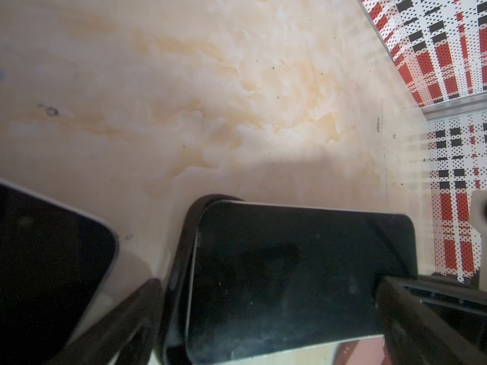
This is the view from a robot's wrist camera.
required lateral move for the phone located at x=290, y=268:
Right
